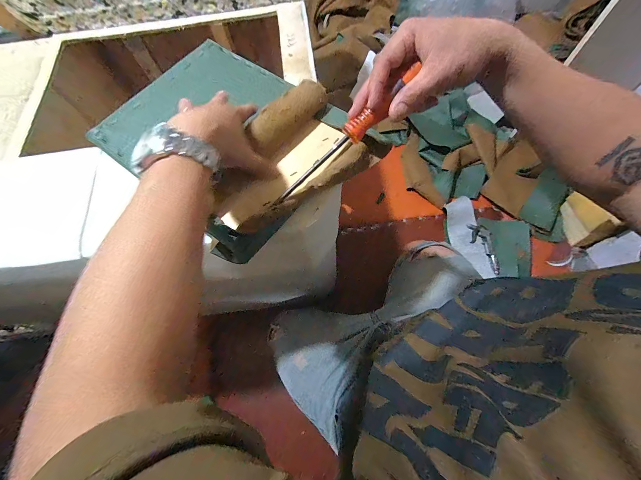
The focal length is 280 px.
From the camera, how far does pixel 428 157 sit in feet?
3.264

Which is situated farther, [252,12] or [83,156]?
[252,12]

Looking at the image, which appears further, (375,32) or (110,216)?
(375,32)

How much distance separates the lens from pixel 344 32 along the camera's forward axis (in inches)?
42.16

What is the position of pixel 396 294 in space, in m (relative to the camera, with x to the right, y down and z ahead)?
(0.191, 0.137, 0.699)

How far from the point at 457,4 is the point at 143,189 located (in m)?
1.238

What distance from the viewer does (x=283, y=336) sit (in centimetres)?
74.0

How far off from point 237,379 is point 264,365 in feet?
0.301

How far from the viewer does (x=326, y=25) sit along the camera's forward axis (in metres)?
1.184

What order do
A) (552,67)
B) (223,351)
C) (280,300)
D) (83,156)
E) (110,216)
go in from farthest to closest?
(223,351) > (280,300) > (83,156) > (110,216) > (552,67)

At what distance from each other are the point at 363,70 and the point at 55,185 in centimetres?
103.6

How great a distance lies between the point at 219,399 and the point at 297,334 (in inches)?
11.95

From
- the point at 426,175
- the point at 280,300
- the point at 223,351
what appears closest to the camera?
the point at 280,300

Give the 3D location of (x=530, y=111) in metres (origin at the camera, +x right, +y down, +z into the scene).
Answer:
(0.229, -0.140, 0.305)

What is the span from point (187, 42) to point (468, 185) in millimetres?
948

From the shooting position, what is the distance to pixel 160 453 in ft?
0.411

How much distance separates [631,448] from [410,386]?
184mm

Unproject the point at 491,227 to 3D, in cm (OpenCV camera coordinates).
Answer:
(54.3, -3.9, 88.9)

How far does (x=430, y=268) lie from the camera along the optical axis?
26.67 inches

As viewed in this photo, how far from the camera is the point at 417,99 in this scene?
0.288 m

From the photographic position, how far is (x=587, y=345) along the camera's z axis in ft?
0.601

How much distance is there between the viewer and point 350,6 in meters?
1.148
